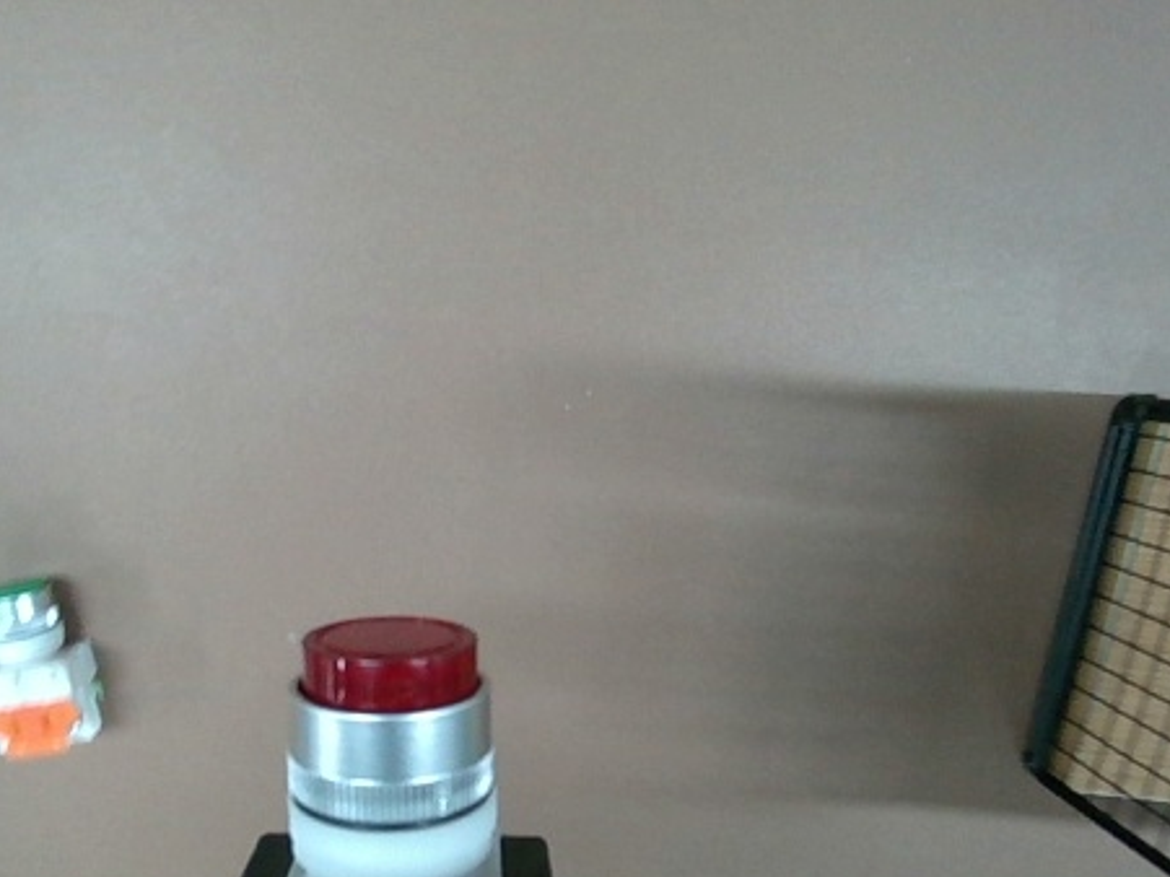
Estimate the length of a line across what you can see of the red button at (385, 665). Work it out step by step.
Physical size ≈ 2.3 cm
Edges: (304, 665), (476, 665)
Size in the image = 476 - 304 = 172 px
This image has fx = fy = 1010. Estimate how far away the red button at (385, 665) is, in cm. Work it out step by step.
Distance = focal length · physical size / size in the image = 1010 · 2.3 / 172 = 13.5 cm
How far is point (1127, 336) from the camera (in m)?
0.381
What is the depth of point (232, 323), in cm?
37.1
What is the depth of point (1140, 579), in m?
0.377
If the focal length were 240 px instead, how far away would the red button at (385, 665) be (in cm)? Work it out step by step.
Distance = focal length · physical size / size in the image = 240 · 2.3 / 172 = 3.2 cm
